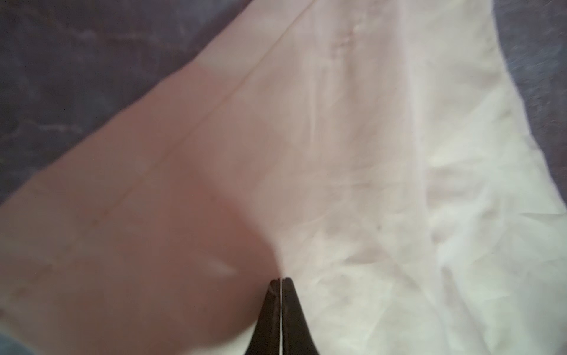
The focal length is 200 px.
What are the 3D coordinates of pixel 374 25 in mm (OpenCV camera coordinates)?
(55, -84, 119)

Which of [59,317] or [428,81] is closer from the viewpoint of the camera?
[59,317]

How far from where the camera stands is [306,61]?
11.0 centimetres

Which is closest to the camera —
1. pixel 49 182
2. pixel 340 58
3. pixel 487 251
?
pixel 49 182

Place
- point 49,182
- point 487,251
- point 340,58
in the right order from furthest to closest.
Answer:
point 487,251, point 340,58, point 49,182

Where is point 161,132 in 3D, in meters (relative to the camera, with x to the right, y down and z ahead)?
(-0.058, -0.020, 0.096)

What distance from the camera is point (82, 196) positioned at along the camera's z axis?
0.088 metres

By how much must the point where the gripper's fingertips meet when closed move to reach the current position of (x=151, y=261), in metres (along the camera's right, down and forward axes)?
(-0.065, -0.011, 0.006)

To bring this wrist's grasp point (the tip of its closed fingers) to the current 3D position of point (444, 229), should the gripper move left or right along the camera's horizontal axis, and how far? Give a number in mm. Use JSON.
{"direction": "right", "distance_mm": 104}

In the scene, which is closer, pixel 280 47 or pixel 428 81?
pixel 280 47

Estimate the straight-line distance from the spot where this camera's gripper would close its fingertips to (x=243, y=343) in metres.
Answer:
0.051

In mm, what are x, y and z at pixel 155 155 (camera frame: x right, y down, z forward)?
(-61, -9, 96)

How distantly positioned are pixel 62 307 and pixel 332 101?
16.0 cm

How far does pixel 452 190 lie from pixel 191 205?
0.530 feet

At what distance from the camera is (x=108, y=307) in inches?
3.74

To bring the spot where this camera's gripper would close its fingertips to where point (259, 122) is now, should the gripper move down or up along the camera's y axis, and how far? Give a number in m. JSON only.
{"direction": "up", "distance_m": 0.079}

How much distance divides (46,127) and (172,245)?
0.069 meters

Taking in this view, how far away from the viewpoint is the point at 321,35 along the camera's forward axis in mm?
111

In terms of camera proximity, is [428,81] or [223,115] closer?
[223,115]

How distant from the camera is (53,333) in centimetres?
8.9

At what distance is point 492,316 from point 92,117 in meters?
0.267

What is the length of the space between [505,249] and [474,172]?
6.0 centimetres

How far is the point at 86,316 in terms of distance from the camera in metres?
0.093

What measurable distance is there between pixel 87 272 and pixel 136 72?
0.089m

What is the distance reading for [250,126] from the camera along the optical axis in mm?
109

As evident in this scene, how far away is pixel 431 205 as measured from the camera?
4.85 inches

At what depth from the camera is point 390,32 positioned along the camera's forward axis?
12.2 centimetres
